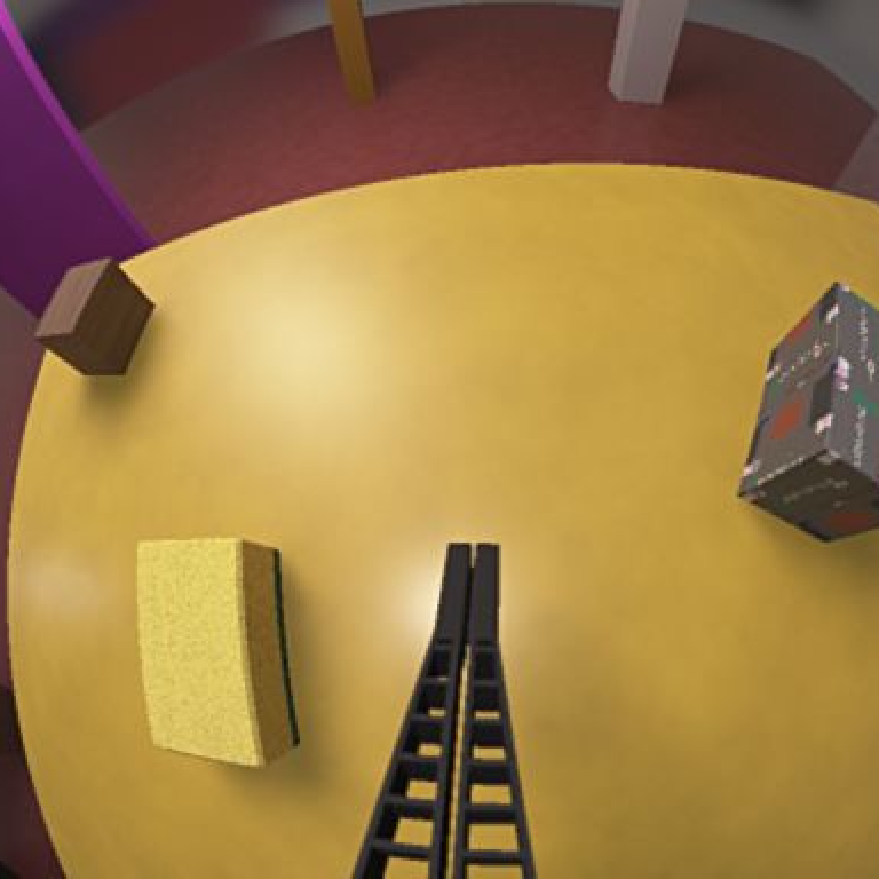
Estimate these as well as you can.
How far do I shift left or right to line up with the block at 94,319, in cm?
24.2 left

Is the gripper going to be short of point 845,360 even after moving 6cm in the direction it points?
no

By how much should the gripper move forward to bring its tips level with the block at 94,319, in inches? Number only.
3.5

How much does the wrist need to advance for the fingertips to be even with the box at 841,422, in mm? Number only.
18

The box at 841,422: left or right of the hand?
right

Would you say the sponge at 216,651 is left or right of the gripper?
left

